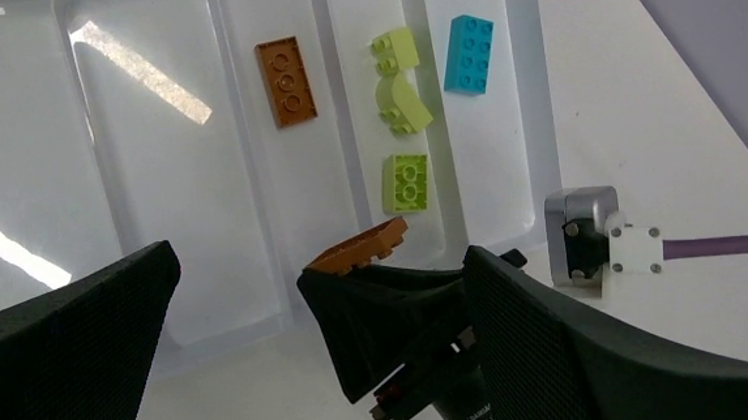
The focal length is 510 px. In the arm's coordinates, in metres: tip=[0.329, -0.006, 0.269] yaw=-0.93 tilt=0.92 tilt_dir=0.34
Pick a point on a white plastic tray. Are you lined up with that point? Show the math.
White plastic tray: at (99, 125)
Going straight down, the gripper lands at: (208, 205)
Offset right in the image ≈ -0.075 m
Offset up in the image ≈ 0.056 m
Image right, in the arm's axes = (cos(yaw), sin(yaw)) = (cos(-0.93), sin(-0.93)) = (0.598, -0.802)
Image up, in the arm's axes = (-sin(yaw), cos(yaw)) = (0.802, 0.598)
Move = offset right * image right + offset up * image up = -0.075 * (0.598, -0.802) + 0.056 * (0.802, 0.598) = (0.000, 0.094) m
Goal = tip + move = (0.329, -0.006) + (0.000, 0.094) = (0.329, 0.088) m
Distance to move = sqrt(0.000^2 + 0.094^2) = 0.094 m
Lined up (within 0.02 m)? 0.094 >= 0.02, so no
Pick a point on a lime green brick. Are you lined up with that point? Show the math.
Lime green brick: at (405, 171)
Going straight down, the gripper lands at: (208, 205)
Offset right in the image ≈ 0.158 m
Offset up in the image ≈ 0.028 m
Image right, in the arm's axes = (cos(yaw), sin(yaw)) = (cos(-0.93), sin(-0.93)) = (0.598, -0.802)
Image up, in the arm's axes = (-sin(yaw), cos(yaw)) = (0.802, 0.598)
Move = offset right * image right + offset up * image up = 0.158 * (0.598, -0.802) + 0.028 * (0.802, 0.598) = (0.117, -0.110) m
Goal = tip + move = (0.329, -0.006) + (0.117, -0.110) = (0.446, -0.116) m
Distance to move = sqrt(0.117^2 + (-0.110)^2) = 0.161 m
Lined up (within 0.02 m)? 0.161 >= 0.02, so no
